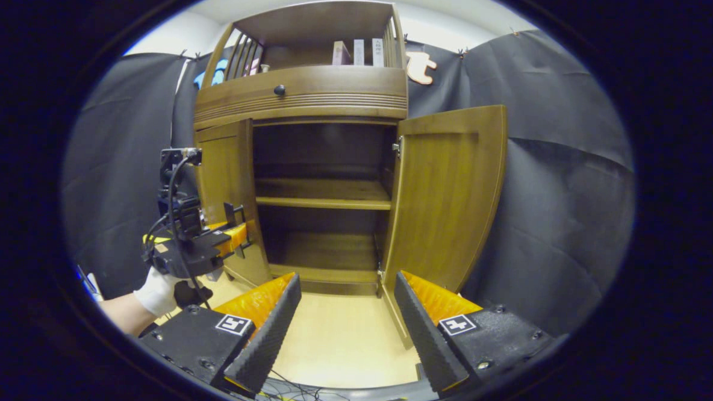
At which pixel can you see the wooden shoe cabinet, and how far away, in millimetres?
(322,94), 360 mm

Along the viewing direction, how far away is the spot at (501,161)? Reply in plain English.
The distance from the camera to the spot at (501,161) comes out to 145 mm.

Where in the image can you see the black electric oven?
I can't see the black electric oven here.

Any inner shelf in view? (Y/N)
Y

Estimate depth: the dark knob. Reply in plain English.
The depth of the dark knob is 338 mm.

